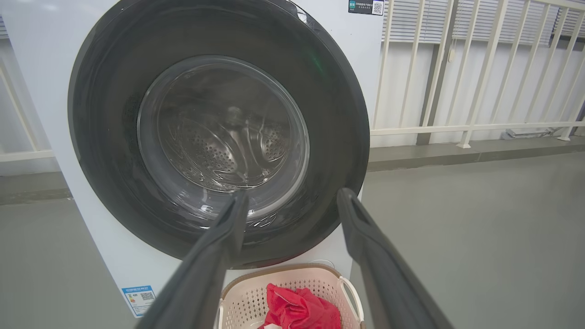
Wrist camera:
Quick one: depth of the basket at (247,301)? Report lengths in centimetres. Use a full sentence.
From the lens, the basket at (247,301) is about 52.9 centimeters away.
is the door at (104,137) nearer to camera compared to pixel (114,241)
yes
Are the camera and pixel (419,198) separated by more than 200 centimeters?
no
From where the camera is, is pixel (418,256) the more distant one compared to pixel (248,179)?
yes
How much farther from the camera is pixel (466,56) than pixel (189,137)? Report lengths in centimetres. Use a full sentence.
The camera's distance to pixel (466,56) is greater than its distance to pixel (189,137) by 91.7 centimeters.
